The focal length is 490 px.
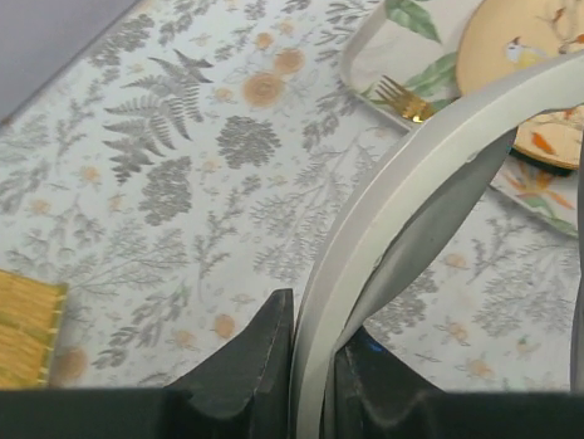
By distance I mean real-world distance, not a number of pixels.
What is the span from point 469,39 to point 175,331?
1.247 feet

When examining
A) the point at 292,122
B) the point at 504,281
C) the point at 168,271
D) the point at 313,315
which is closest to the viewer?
the point at 313,315

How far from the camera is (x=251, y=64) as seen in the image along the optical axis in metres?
0.52

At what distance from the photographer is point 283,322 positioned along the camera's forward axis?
11.3 cm

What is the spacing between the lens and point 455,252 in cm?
43.3

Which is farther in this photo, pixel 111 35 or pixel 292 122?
pixel 111 35

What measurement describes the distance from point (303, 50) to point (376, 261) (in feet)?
1.49

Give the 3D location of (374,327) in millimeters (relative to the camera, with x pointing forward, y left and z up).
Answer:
(422, -72, -94)

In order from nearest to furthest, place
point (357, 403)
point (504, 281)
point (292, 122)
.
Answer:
1. point (357, 403)
2. point (504, 281)
3. point (292, 122)

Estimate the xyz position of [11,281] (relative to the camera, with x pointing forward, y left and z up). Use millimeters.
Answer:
(451, 252, -56)

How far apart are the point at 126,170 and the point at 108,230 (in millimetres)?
63

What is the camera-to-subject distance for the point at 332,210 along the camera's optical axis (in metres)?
0.46

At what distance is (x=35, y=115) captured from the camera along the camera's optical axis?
1.753ft

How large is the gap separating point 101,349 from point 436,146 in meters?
0.42

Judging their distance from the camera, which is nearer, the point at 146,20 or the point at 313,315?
the point at 313,315

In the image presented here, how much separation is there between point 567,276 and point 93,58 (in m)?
0.52

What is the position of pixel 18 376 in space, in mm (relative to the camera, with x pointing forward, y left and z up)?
(432, 239, -138)

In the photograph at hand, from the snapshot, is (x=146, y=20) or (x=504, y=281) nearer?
(x=504, y=281)

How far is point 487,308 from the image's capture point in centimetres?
41.4

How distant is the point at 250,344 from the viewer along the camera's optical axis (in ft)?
0.33

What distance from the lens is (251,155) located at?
488mm

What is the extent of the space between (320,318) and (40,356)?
400 mm

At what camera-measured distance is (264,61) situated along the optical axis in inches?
20.44
